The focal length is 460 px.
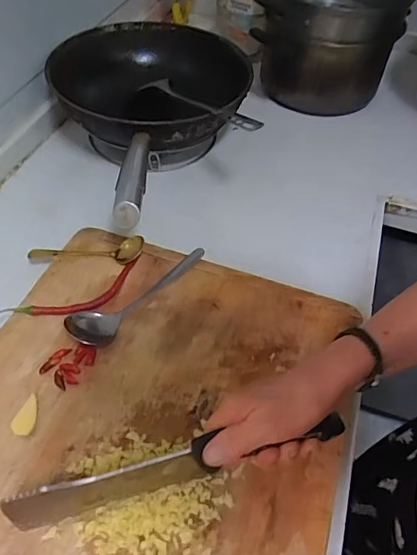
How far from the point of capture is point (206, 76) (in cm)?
92.6

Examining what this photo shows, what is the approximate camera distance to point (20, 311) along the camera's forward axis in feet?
1.752

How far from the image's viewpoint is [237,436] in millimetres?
341

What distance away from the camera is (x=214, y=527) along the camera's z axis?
0.409 metres

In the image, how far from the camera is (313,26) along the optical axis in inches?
29.69

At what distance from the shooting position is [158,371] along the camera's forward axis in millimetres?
505

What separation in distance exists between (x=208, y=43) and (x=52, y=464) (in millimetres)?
718

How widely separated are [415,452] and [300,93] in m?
0.645

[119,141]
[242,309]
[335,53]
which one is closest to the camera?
[242,309]

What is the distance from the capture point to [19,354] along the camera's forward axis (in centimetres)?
50.3

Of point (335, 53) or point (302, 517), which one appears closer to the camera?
point (302, 517)

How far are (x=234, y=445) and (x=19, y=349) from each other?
0.288 metres

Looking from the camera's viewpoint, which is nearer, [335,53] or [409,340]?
[409,340]

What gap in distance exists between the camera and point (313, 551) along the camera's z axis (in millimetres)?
403

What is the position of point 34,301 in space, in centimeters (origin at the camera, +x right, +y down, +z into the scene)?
(-20.4, 2.9, 53.7)

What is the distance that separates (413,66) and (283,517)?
3.129 feet

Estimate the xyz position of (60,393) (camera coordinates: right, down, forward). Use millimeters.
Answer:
(-156, 123, 481)

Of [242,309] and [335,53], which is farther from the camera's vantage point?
[335,53]

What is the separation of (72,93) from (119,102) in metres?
0.075

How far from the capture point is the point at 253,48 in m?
0.933

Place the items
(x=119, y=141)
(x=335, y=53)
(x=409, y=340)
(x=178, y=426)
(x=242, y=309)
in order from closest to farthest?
(x=409, y=340)
(x=178, y=426)
(x=242, y=309)
(x=119, y=141)
(x=335, y=53)

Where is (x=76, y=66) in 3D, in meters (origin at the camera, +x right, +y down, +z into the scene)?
(-0.208, -0.333, 0.729)

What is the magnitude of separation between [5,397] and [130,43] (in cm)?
65.4
